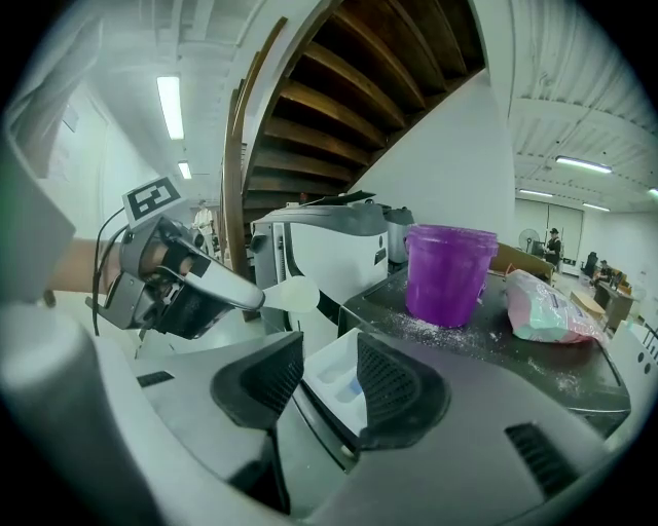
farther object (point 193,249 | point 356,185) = point 356,185
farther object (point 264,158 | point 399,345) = point 264,158
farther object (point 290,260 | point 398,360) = point 290,260
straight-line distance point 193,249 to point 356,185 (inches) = 76.6
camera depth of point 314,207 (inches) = 23.7
